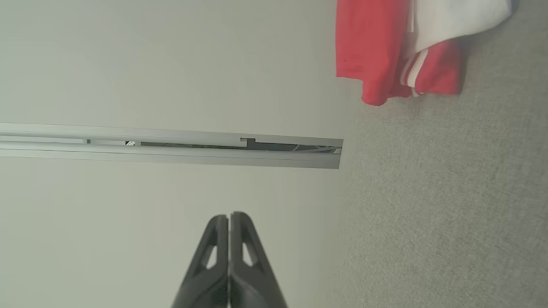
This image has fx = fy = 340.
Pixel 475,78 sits 0.232 meters from the camera.
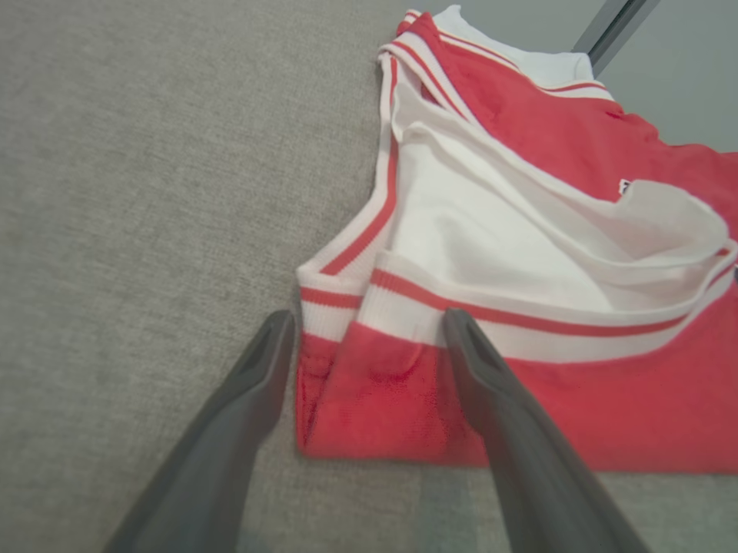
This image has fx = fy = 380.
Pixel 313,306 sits 0.100 meters from the camera.
